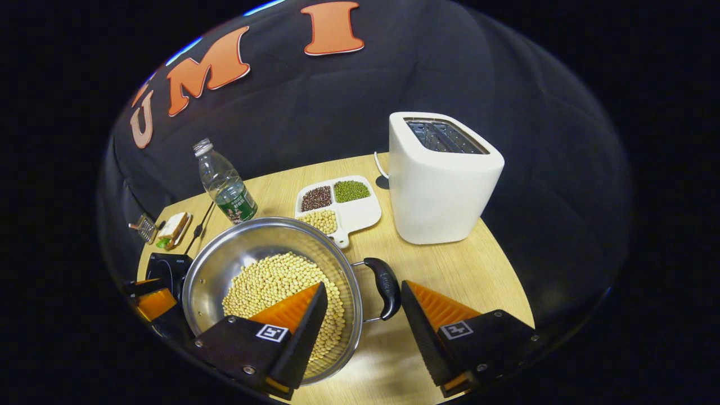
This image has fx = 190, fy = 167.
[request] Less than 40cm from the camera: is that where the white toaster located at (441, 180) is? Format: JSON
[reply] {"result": true}
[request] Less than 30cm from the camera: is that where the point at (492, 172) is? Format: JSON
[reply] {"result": true}
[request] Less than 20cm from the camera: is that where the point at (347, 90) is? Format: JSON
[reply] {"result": false}
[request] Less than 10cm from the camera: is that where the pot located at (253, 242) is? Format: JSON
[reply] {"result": false}
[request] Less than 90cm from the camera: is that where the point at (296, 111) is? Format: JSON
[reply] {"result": true}
